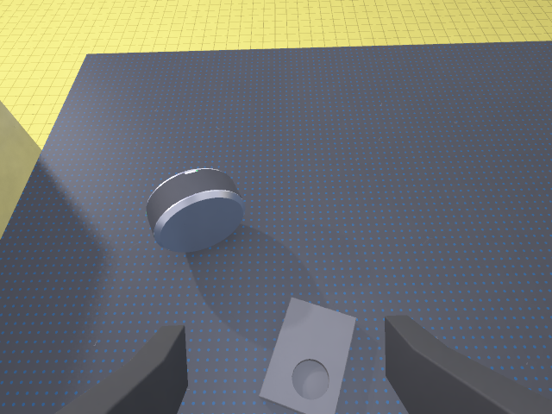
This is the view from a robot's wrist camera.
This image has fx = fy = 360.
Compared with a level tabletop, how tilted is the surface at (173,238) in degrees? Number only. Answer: 90
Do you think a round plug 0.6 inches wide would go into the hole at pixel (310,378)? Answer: yes
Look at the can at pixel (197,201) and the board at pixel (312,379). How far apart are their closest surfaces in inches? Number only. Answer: 3.4
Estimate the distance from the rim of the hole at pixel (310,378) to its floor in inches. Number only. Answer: 0.3
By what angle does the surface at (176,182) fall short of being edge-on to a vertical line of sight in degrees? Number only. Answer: 81
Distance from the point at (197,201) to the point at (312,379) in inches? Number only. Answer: 6.6
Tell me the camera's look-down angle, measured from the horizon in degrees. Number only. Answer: 57
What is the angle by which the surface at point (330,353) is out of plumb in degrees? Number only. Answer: 90
